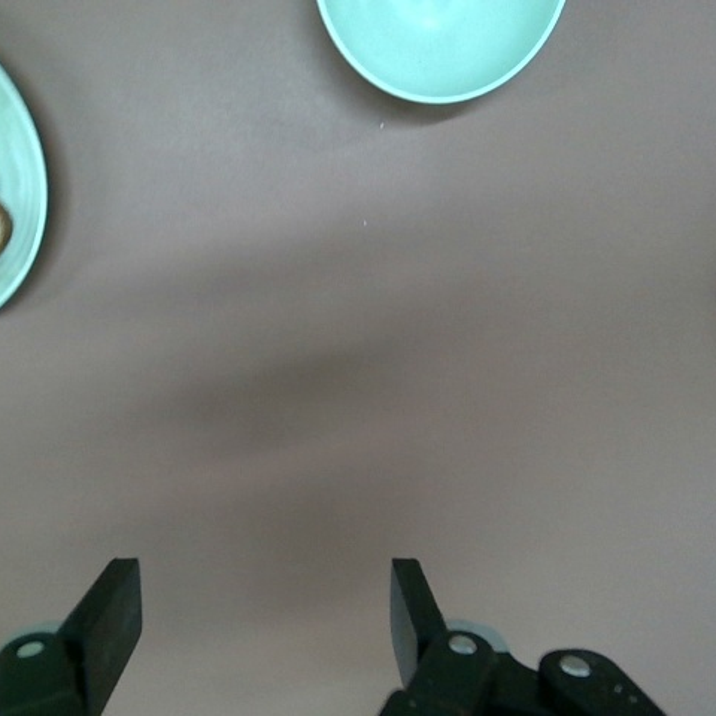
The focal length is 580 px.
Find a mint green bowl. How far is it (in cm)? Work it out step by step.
Pixel: (424, 51)
Endpoints: (340, 52), (537, 52)
Apparent span = 537 - 340 = 197 px
Actual span: about 10.5 cm
Depth = focal length * actual span / apparent span = 580 * 10.5 / 197 = 30.9 cm
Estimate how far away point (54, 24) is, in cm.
33.8
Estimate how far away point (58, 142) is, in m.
0.359
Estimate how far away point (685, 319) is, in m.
0.414
